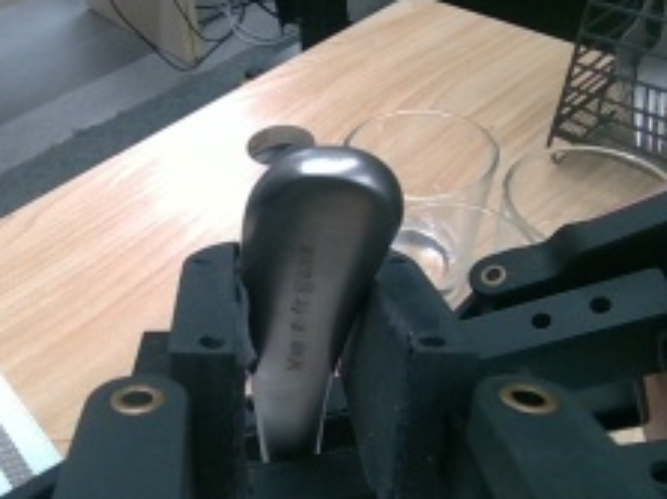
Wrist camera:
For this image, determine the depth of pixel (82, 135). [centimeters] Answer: 150.3 centimetres
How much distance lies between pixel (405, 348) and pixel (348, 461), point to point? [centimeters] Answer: 5.3 centimetres
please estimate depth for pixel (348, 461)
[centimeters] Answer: 12.3 centimetres
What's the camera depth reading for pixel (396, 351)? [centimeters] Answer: 8.1 centimetres
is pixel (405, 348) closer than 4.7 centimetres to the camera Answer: Nope
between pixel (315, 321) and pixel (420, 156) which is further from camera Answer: Pixel (420, 156)
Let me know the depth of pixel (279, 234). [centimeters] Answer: 8.5 centimetres
